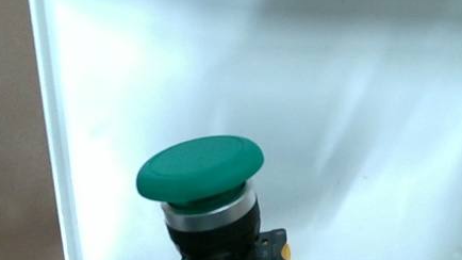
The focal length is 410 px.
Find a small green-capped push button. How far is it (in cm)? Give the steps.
Pixel: (199, 168)
Opposite edges: (137, 189), (260, 149)
Span in pixels = √((260 − 137)² + (189 − 149)²) = 129 px
Real span ≈ 4.0 cm
Depth = focal length × real span ÷ span in pixels = 410 × 4.0 ÷ 129 = 12.7 cm
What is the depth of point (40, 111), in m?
0.25
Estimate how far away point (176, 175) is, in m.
0.12
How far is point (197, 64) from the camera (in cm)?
22.8
